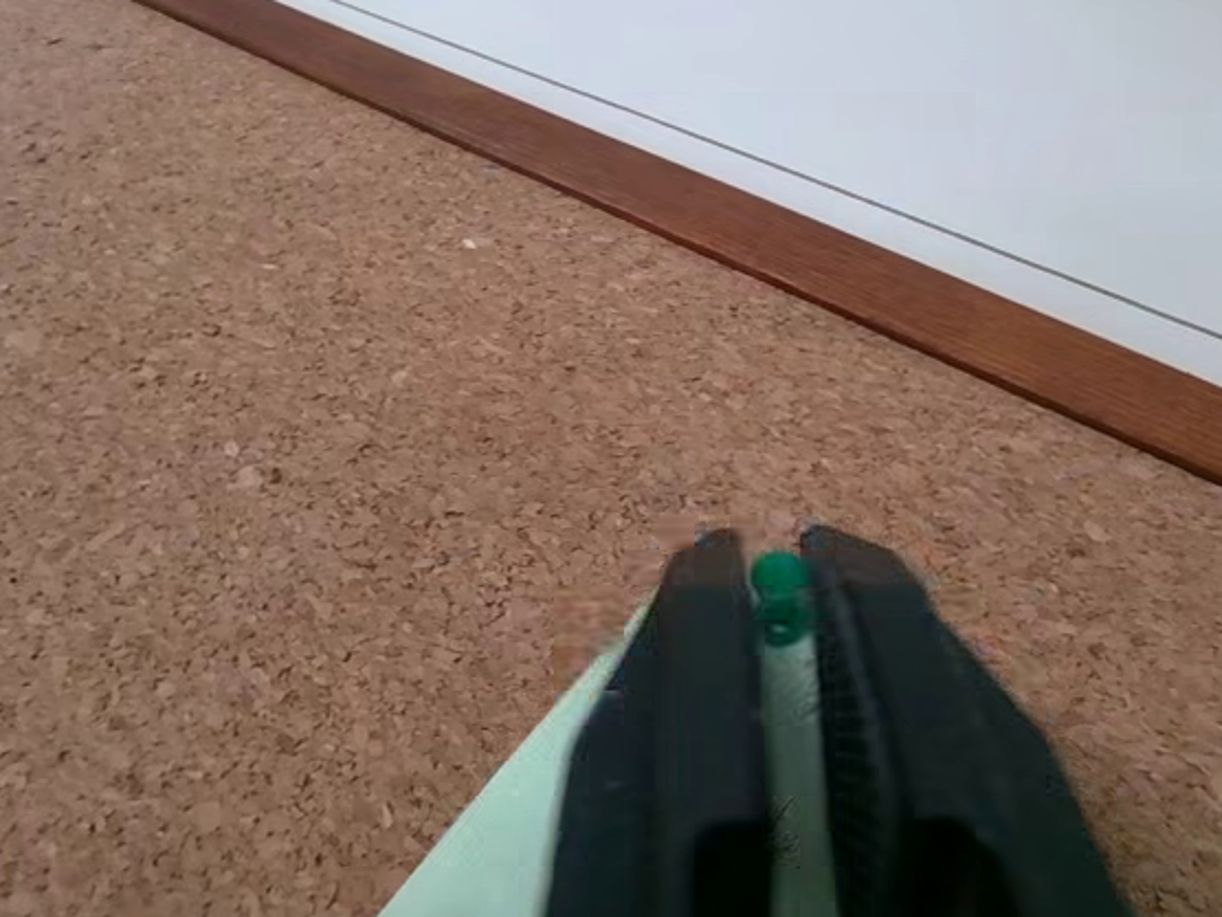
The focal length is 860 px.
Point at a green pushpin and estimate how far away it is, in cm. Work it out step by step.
Position in the image: (781, 590)
Edge pixels: (774, 550), (791, 643)
Size in the image = sqrt((791 - 774)**2 + (643 - 550)**2) = 95 px
Real size ~ 1.1 cm
Distance = focal length * real size / size in the image = 860 * 1.1 / 95 = 10.0 cm
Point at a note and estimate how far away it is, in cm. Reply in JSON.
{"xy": [484, 887], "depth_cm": 9.1}
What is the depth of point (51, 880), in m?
0.092
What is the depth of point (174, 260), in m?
0.153
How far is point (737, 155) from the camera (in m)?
0.190
